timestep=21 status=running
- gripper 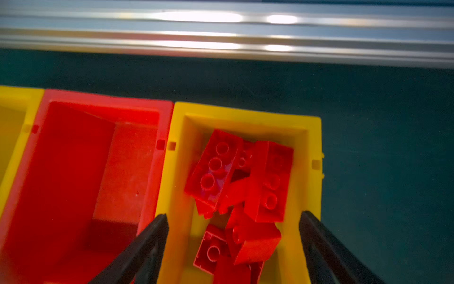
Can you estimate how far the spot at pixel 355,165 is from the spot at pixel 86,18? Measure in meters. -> 0.33 metres.
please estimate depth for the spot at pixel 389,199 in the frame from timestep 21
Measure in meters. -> 0.18 metres.
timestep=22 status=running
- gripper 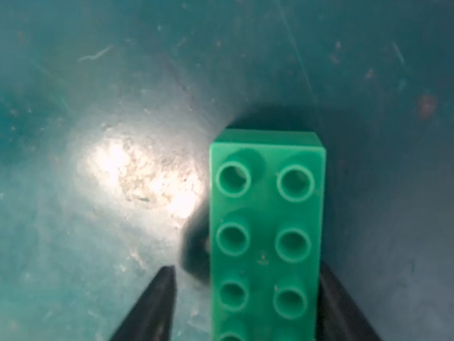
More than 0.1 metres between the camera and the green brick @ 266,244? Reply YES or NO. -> NO.
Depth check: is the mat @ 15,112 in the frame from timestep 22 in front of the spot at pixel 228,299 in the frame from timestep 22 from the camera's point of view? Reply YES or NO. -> NO.
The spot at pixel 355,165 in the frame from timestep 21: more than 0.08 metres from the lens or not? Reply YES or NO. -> YES.
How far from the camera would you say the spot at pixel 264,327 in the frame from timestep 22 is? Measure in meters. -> 0.09 metres.
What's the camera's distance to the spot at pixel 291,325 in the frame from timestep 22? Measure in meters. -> 0.09 metres.
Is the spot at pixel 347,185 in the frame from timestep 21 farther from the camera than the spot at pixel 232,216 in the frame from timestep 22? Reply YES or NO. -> YES.
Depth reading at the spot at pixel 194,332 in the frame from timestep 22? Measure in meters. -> 0.12 metres.
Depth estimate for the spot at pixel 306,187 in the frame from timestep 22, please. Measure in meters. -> 0.07 metres.
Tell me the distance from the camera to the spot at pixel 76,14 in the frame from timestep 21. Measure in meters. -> 0.16 metres.
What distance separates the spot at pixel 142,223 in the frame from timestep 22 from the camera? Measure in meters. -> 0.11 metres.
